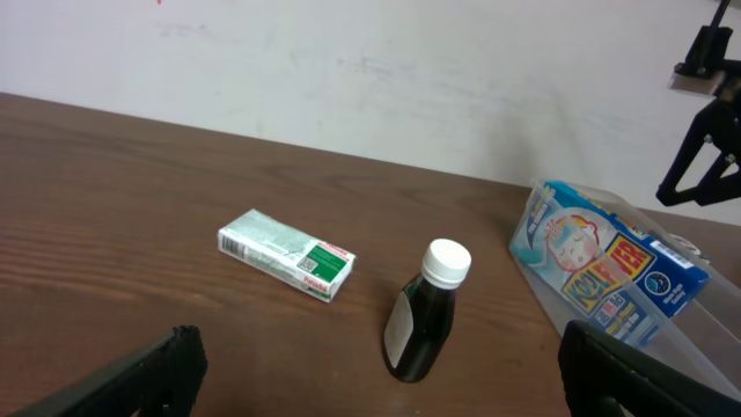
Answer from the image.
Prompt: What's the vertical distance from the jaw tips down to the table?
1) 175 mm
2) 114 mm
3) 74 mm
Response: 1

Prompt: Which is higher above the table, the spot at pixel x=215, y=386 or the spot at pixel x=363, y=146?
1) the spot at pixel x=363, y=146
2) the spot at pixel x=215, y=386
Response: 1

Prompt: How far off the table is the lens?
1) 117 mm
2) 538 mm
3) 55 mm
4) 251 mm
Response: 4

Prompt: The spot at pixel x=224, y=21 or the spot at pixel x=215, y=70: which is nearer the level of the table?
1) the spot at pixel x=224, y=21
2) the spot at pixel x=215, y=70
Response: 2

